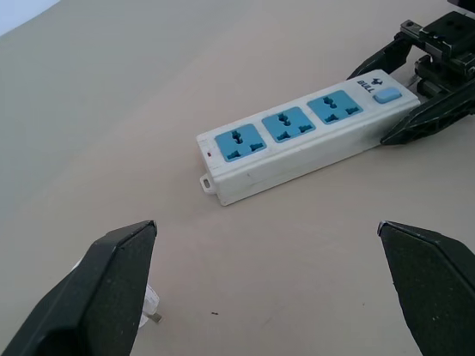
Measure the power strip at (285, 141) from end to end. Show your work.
Physical size ~ 16.4 cm
Edge pixels: (207, 172), (410, 92)
Size in the image = sqrt((410 - 207)**2 + (172 - 92)**2) = 218 px
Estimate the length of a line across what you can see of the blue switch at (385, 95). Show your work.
Physical size ~ 2.0 cm
Edge pixels: (376, 100), (399, 90)
Size in the image = sqrt((399 - 376)**2 + (100 - 90)**2) = 25 px
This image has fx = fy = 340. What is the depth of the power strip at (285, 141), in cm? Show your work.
Depth = focal length * physical size / size in the image = 340 * 16.4 / 218 = 25.6 cm
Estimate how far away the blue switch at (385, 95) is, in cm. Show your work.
Depth = focal length * physical size / size in the image = 340 * 2.0 / 25 = 27.2 cm
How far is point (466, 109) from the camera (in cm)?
24.1
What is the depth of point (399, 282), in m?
0.09
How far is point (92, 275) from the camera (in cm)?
6.5
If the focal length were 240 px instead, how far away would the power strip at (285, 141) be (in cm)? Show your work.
Depth = focal length * physical size / size in the image = 240 * 16.4 / 218 = 18.1 cm
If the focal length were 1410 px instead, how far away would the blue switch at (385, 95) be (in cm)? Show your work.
Depth = focal length * physical size / size in the image = 1410 * 2.0 / 25 = 112.8 cm
